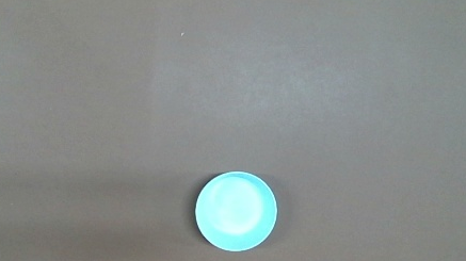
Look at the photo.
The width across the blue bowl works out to 12.3 centimetres.
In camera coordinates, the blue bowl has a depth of 64.1 centimetres.
